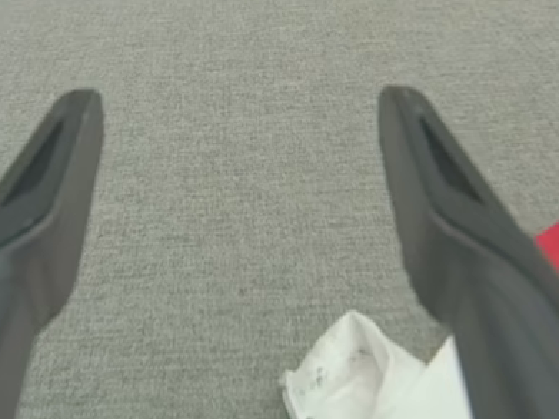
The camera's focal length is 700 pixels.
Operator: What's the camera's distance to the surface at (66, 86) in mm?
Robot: 288
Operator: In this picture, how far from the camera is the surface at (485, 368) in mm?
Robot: 77
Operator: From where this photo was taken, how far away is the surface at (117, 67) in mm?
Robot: 296
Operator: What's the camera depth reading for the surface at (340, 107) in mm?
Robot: 268
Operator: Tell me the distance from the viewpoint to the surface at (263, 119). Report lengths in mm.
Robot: 264
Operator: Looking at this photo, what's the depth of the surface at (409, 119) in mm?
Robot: 97
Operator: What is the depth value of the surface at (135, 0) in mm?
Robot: 346
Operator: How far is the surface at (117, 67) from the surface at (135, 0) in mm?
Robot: 69
